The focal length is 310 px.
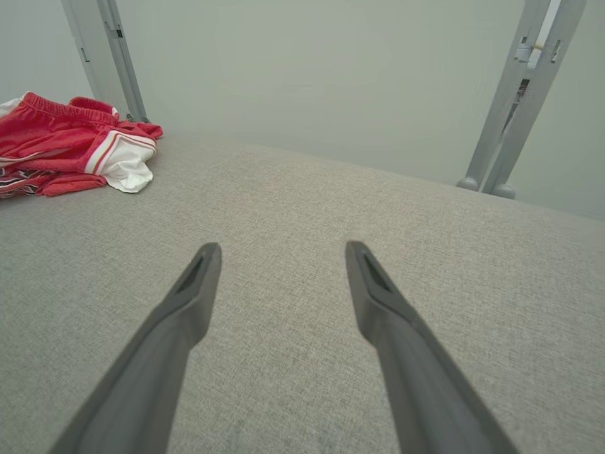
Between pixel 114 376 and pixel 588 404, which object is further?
pixel 588 404

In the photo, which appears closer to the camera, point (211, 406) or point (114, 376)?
point (114, 376)

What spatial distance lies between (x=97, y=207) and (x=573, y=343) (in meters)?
0.444

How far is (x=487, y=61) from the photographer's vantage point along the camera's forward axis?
1.845 ft

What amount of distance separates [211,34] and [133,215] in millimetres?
625

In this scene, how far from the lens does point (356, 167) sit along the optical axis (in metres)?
0.448

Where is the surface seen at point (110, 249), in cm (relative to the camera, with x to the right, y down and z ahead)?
(-18.4, 2.2, 28.0)

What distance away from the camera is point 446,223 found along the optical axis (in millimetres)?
324

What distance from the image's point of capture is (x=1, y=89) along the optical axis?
0.613m

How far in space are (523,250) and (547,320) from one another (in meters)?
0.081

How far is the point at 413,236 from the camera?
30.2 centimetres

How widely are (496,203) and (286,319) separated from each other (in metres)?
0.294

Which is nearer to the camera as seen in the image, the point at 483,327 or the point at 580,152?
the point at 483,327

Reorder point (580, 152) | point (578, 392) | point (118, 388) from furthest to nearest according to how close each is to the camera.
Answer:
point (580, 152), point (578, 392), point (118, 388)

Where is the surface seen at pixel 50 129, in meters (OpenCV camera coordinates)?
(-0.317, -0.123, 0.354)

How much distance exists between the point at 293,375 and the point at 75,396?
0.468 ft

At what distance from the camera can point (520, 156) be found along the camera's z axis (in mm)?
627

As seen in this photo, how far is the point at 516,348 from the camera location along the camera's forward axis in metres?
0.214

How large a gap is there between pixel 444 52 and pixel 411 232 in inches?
17.65

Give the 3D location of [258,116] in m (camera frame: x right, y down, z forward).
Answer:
(-0.117, -0.292, 0.813)

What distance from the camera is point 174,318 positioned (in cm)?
7.4

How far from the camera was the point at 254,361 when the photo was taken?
20.1cm

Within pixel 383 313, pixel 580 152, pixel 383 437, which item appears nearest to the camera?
pixel 383 313
